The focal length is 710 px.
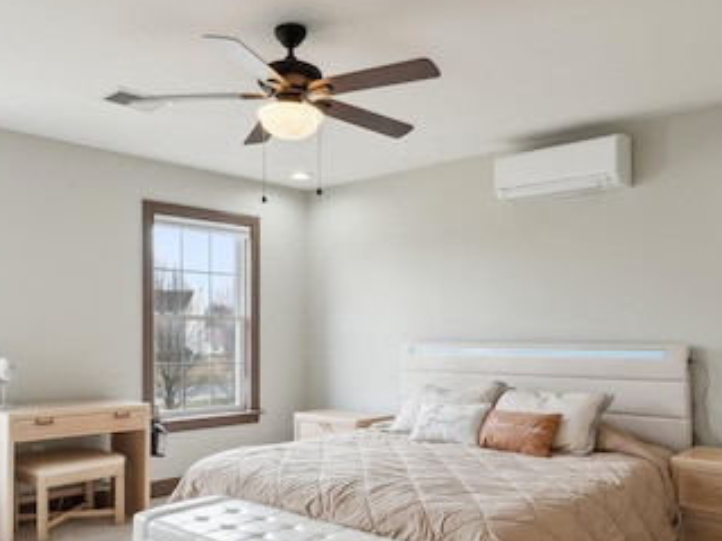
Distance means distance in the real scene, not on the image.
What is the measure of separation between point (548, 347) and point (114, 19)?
3.31 meters

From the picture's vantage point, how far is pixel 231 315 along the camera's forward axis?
6009mm

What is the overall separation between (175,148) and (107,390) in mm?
1815

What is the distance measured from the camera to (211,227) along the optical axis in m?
5.90

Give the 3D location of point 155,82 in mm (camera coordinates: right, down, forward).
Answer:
(-1089, -973, 3800)

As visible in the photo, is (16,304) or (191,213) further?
(191,213)

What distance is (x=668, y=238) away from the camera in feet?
14.6

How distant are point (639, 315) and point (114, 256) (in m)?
3.63

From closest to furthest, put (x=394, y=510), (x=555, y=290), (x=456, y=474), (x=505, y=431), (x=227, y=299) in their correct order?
(x=394, y=510) → (x=456, y=474) → (x=505, y=431) → (x=555, y=290) → (x=227, y=299)

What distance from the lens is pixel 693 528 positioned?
147 inches

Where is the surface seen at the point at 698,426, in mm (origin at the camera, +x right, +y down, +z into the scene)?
(2021, 950, 4240)

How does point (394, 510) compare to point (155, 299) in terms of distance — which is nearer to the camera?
point (394, 510)

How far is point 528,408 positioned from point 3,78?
11.4ft

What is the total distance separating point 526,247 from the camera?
16.7 ft

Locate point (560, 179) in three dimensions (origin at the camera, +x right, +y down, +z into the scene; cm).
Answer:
(128, -56, 470)

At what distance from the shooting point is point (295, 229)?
6515 mm

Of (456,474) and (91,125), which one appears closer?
(456,474)

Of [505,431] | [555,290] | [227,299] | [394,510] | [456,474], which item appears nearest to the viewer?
[394,510]

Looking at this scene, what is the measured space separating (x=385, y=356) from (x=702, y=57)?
126 inches

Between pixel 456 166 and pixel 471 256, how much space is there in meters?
0.72

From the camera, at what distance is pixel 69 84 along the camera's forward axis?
382 centimetres

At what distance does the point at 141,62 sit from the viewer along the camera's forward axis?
3.52 metres

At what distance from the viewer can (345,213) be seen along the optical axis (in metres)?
6.31
